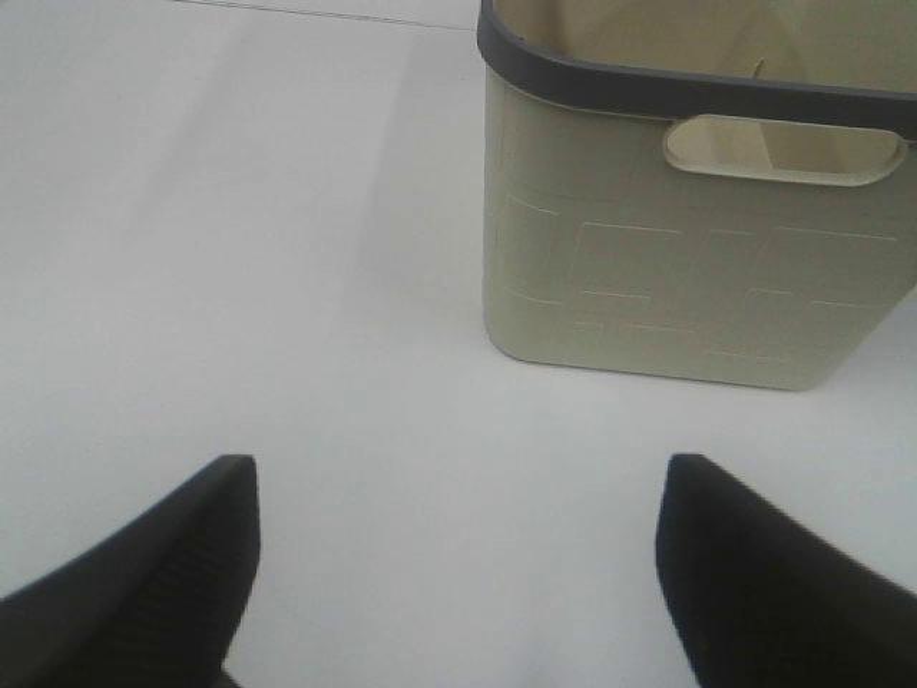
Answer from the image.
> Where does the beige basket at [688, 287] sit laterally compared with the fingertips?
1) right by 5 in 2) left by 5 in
1)
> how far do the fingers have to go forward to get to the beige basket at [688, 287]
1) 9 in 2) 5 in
1)
